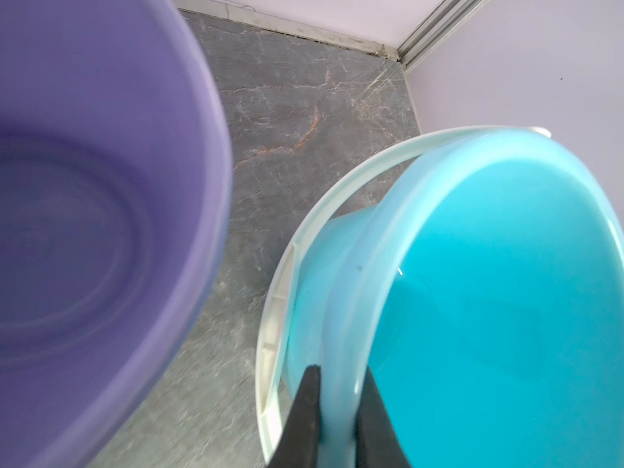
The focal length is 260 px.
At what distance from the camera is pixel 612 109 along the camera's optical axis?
0.977 ft

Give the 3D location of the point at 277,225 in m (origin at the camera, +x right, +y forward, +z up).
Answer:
(-0.038, 0.302, 0.009)

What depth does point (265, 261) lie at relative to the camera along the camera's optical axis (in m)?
0.288

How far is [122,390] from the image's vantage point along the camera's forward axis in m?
0.078

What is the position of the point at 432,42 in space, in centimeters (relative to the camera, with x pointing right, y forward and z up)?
(20.8, 43.5, 30.9)

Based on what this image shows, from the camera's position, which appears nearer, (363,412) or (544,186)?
(363,412)

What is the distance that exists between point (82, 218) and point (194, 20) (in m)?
0.228

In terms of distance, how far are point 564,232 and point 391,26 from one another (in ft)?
1.492

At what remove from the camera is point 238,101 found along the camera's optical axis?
0.305 m

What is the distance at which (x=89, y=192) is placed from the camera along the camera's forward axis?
0.751 feet

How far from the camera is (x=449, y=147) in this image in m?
0.085

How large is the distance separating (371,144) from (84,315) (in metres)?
0.372

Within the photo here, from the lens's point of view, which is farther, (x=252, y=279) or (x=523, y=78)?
(x=523, y=78)

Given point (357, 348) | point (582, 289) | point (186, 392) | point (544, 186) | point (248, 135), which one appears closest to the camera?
point (357, 348)

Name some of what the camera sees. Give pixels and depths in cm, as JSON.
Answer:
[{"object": "purple bucket", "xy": [73, 202], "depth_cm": 22.3}]

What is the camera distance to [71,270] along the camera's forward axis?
21.6cm

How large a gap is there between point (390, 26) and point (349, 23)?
85 millimetres

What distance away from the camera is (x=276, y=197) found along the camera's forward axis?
30.7 centimetres
